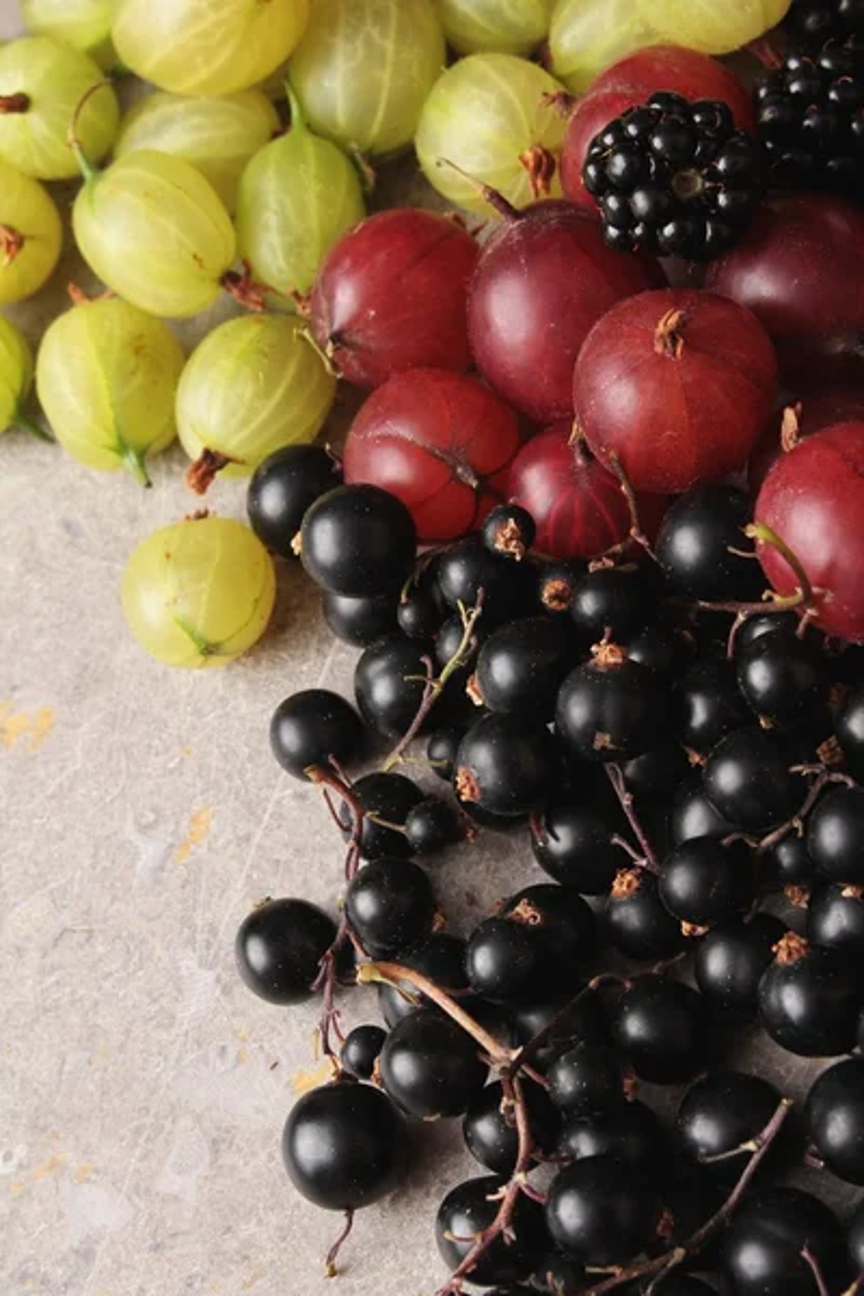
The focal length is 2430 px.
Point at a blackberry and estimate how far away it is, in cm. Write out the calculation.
Position in the image: (675, 178)
Edge pixels: (584, 171), (763, 184)
Size in the image = √((763 − 584)² + (184 − 171)²) = 179 px
Actual size ≈ 1.7 cm
Depth = focal length × actual size / size in the image = 2430 × 1.7 / 179 = 23.1 cm
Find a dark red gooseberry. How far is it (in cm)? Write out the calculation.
Position in the image: (545, 303)
Edge pixels: (510, 402), (577, 212)
Size in the image = √((577 − 510)² + (402 − 212)²) = 201 px
Actual size ≈ 2.0 cm
Depth = focal length × actual size / size in the image = 2430 × 2.0 / 201 = 24.2 cm
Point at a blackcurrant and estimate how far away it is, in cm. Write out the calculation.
Position in the image: (344, 1145)
Edge pixels: (340, 1208), (348, 1085)
Size in the image = √((348 − 340)² + (1208 − 1085)²) = 123 px
Actual size ≈ 1.2 cm
Depth = focal length × actual size / size in the image = 2430 × 1.2 / 123 = 23.7 cm
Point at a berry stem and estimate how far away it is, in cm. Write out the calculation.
Position in the image: (709, 1225)
Edge pixels: (603, 1294), (791, 1100)
Size in the image = √((791 − 603)² + (1294 − 1100)²) = 270 px
Actual size ≈ 2.4 cm
Depth = focal length × actual size / size in the image = 2430 × 2.4 / 270 = 21.6 cm
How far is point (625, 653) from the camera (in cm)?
22.5
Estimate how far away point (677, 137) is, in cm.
22.7
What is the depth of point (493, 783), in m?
0.228
